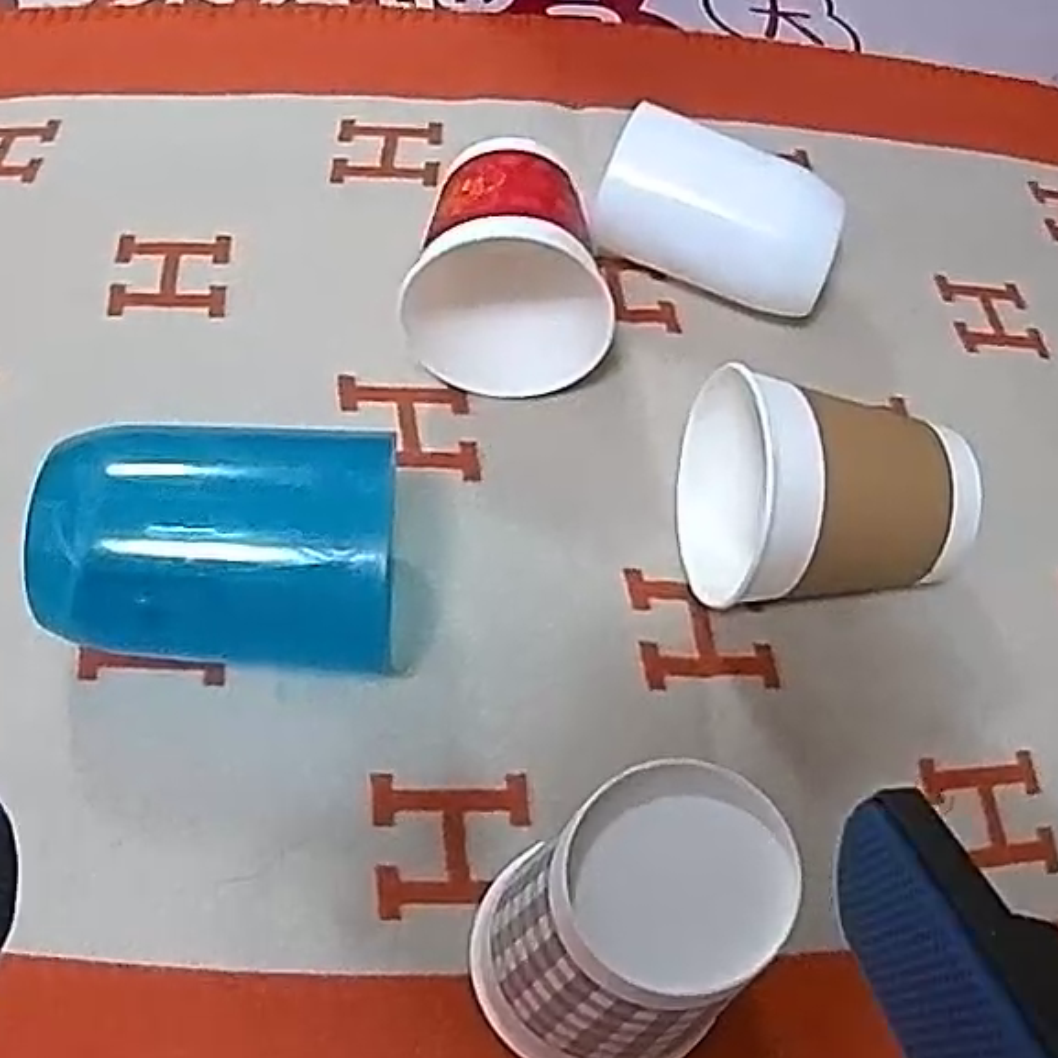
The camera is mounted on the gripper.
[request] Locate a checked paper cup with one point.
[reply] (631, 941)
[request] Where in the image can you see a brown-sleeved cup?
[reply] (820, 514)
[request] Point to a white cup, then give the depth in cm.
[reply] (721, 206), 40.1cm
